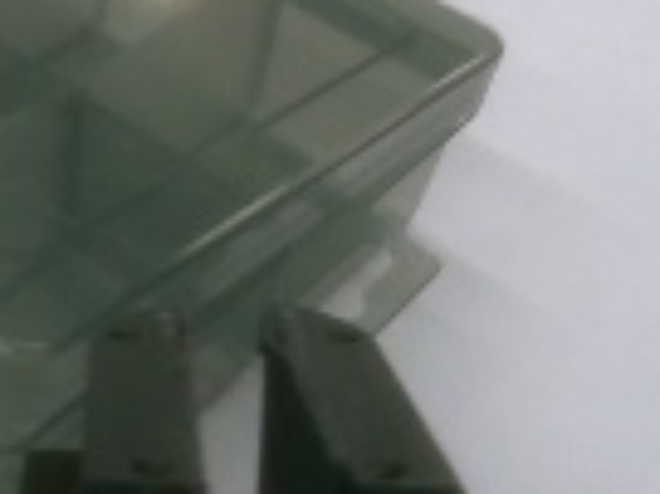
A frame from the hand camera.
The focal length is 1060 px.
**Question:** Estimate the distance between the camera and the surface at (x=442, y=364). [mm] Just the number.
**Answer:** 217

**Question:** Please determine whether the surface at (x=418, y=222) is closer to the camera than the surface at (x=31, y=7). Return a boolean.
**Answer:** false

**Question:** Estimate depth: the surface at (x=466, y=335). [mm] Just the number.
**Answer:** 224

**Question:** For this image, determine the depth of the surface at (x=574, y=237). [mm] Just the number.
**Answer:** 252

**Question:** distance camera the surface at (x=383, y=36)
[mm] Just the number.
**Answer:** 222

